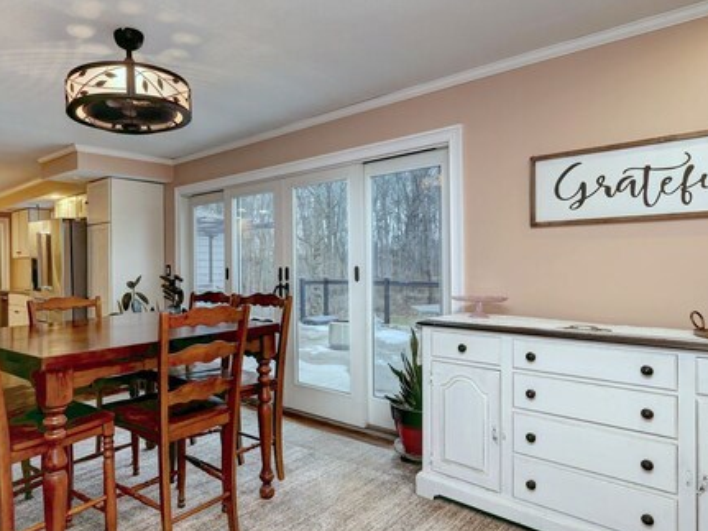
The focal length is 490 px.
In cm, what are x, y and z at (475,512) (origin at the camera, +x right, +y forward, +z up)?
(59, 256, -124)

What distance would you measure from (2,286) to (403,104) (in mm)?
7213

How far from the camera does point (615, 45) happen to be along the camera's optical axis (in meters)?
2.67

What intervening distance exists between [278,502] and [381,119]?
101 inches

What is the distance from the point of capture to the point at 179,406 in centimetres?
219

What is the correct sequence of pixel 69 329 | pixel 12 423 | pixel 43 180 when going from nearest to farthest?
pixel 12 423 < pixel 69 329 < pixel 43 180

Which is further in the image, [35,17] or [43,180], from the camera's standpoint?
[43,180]

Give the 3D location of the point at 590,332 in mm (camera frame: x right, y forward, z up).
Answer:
(995, 2259, -290)

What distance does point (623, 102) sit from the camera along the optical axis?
2.65 metres

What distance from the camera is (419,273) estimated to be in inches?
138

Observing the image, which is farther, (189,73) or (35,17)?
(189,73)

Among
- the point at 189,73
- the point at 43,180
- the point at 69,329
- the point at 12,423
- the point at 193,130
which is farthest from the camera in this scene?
the point at 43,180

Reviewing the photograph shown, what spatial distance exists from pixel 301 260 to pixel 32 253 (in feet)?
13.5

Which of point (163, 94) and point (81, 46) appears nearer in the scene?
point (163, 94)

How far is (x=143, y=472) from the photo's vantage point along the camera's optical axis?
2.79m

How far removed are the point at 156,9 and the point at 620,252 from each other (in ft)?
8.25

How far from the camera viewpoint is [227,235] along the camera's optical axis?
4.60 meters

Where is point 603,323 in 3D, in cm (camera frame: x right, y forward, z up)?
(124, 268, -29)

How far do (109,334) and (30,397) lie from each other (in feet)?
1.78

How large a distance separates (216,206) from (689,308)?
12.6 ft

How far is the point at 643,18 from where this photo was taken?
255cm

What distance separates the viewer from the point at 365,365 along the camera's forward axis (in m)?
3.70

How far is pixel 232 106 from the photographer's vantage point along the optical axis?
350cm
